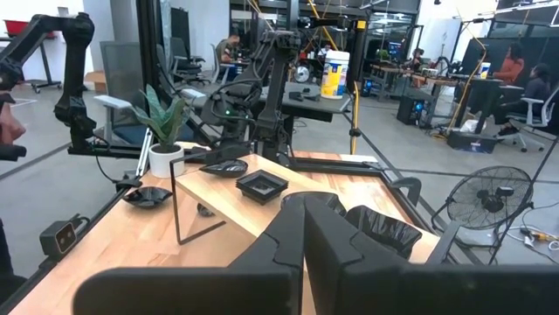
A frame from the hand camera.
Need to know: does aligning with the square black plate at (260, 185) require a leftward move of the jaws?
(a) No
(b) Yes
b
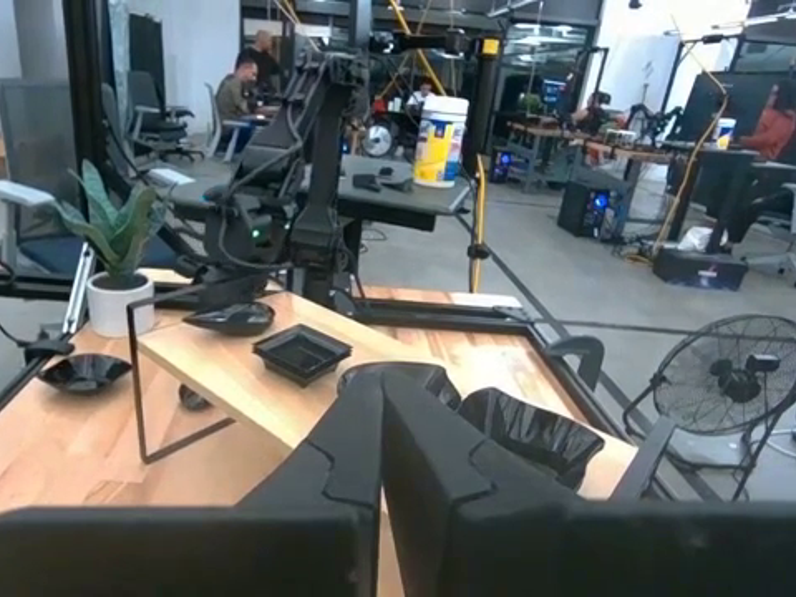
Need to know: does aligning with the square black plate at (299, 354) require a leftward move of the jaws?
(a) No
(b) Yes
b
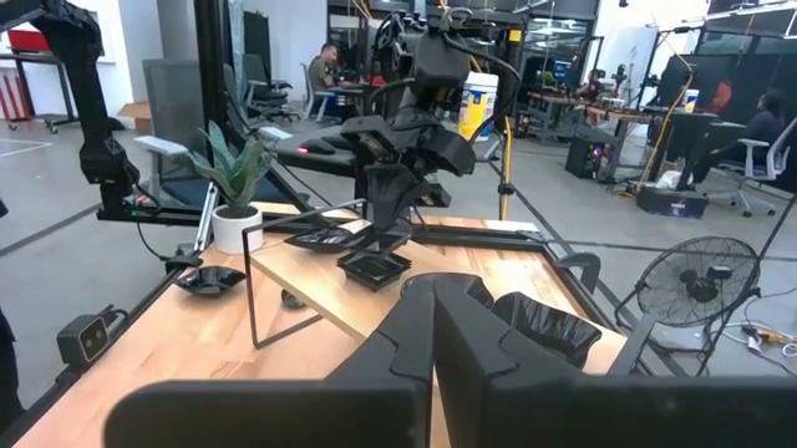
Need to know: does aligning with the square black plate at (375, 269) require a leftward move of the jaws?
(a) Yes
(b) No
a
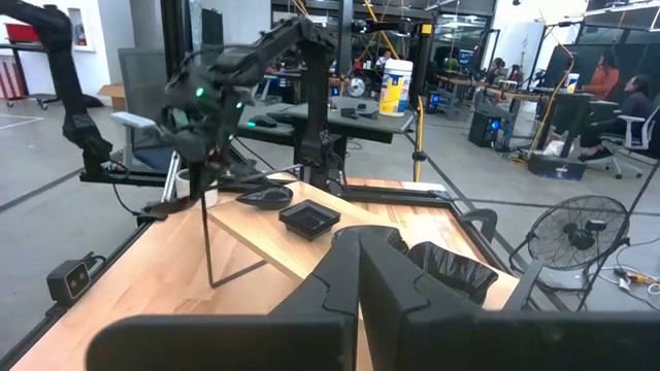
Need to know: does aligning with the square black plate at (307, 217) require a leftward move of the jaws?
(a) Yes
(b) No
a
